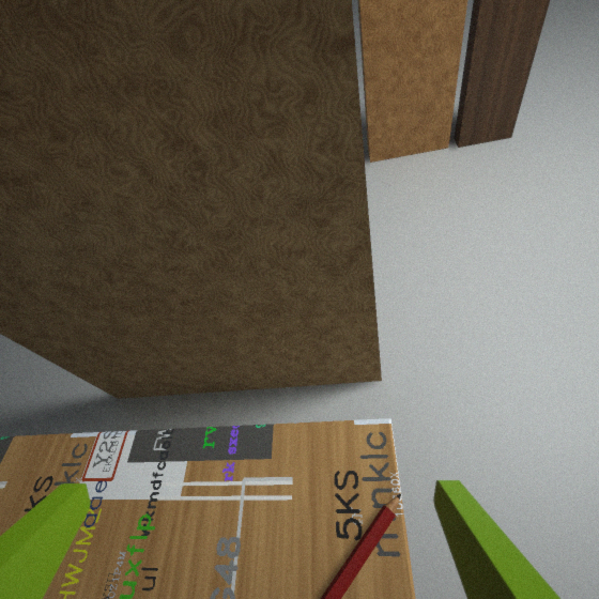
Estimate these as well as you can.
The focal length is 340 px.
How far left or right of the fingertips is the pencil? (in cm) Answer: Right: 5.3cm
Report fingertip-to-point (254, 68) range. (in cm) Answer: 40.7cm
gripper to point (312, 103) move?? left right up down fwd back
(in cm) Answer: Right: 3.0cm, up: 18.4cm and forward: 36.4cm
How far does the hand need to go straight ahead to be even with the pencil? (in cm) Answer: 8.9cm
How much reach is still needed along the approach axis to get level with point (279, 31)? (in cm) Answer: 32.5cm
